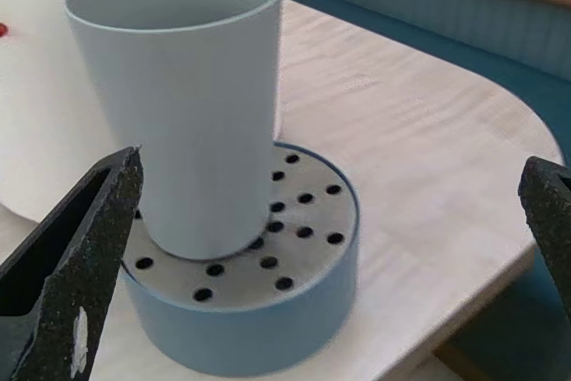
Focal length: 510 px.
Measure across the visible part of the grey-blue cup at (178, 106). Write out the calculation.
Actual span ≈ 6.4 cm
Edge pixels: (100, 102), (273, 112)
Span in pixels = √((273 - 100)² + (112 - 102)²) = 173 px
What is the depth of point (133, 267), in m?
0.226
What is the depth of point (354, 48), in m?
0.492
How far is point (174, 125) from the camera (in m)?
0.179
